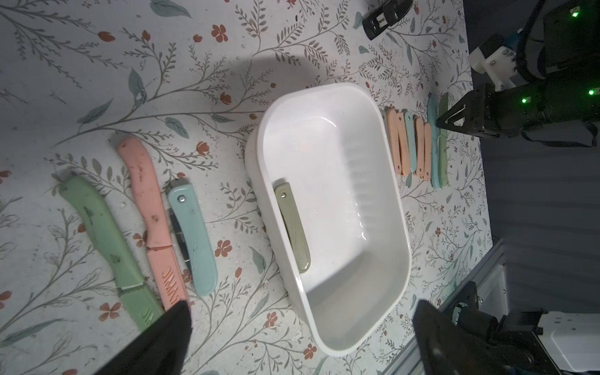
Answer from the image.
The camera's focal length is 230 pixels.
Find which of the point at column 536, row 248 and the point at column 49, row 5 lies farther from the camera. the point at column 536, row 248
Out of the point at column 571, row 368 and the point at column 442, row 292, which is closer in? the point at column 571, row 368
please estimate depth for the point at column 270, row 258 about 25.4 centimeters
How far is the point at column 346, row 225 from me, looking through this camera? about 31.2 centimeters
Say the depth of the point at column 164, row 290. about 19.6 centimeters
